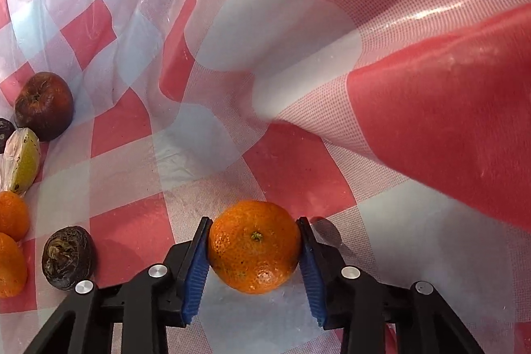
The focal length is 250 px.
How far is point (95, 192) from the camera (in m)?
0.152
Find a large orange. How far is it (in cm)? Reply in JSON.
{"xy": [253, 251], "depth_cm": 9.1}
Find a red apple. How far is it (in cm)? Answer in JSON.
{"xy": [44, 102], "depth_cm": 16.3}
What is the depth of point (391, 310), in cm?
6.1
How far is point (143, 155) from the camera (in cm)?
16.9
